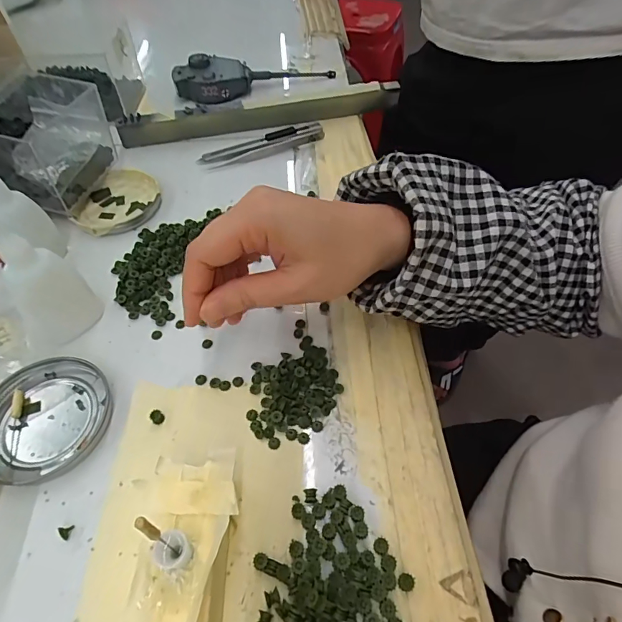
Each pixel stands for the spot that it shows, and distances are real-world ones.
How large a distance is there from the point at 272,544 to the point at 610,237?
288 mm

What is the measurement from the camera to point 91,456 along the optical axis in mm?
253

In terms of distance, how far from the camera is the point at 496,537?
314 millimetres

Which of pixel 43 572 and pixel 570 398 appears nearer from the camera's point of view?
pixel 43 572

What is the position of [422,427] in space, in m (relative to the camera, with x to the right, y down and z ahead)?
(0.068, 0.071, 0.259)

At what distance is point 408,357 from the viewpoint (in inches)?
11.32

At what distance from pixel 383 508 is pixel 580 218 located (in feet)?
0.79

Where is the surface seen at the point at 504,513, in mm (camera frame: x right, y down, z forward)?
(145, 151, 318)

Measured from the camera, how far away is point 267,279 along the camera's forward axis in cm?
24.0

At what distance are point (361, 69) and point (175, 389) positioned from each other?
60.82 inches

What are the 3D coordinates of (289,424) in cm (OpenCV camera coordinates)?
(-1.3, 7.0, 26.1)

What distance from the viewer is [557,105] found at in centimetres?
50.0

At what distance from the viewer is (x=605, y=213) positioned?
30.3 centimetres

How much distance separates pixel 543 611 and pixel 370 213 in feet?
0.85

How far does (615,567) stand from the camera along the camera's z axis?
0.20m

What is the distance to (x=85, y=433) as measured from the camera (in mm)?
261

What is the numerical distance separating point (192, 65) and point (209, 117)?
0.11 meters

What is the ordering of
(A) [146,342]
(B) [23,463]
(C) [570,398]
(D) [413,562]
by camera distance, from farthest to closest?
1. (C) [570,398]
2. (A) [146,342]
3. (B) [23,463]
4. (D) [413,562]

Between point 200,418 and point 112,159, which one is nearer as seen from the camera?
point 200,418

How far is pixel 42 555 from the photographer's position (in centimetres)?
22.2

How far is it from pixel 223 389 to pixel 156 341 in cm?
6.5

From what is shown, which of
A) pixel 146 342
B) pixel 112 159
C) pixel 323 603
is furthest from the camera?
pixel 112 159

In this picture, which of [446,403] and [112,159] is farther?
[446,403]
